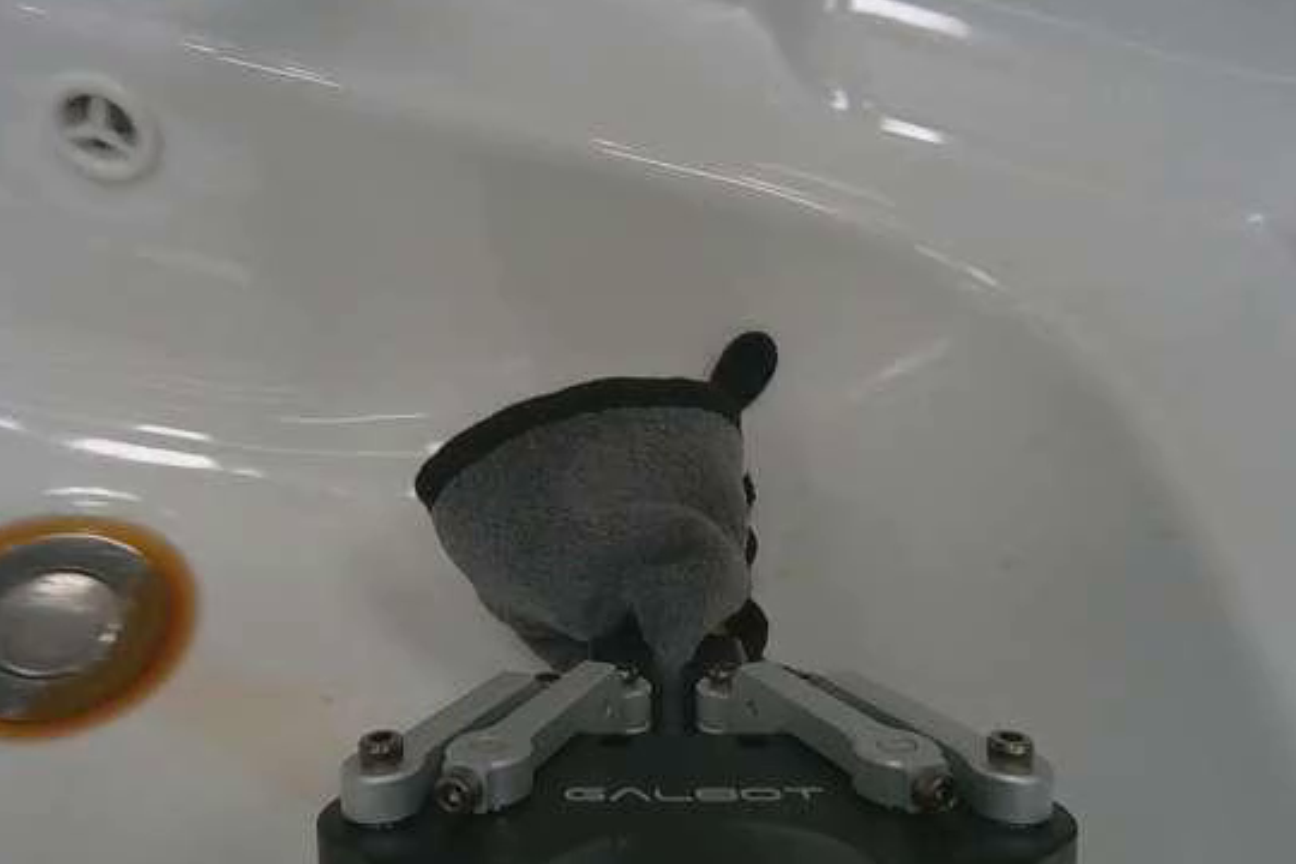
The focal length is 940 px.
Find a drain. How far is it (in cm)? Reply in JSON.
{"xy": [54, 620], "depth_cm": 25.1}
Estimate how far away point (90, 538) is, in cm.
26.2
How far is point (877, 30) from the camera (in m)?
0.281
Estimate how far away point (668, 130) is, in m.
0.256
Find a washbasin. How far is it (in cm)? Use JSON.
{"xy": [430, 176], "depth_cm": 23.8}
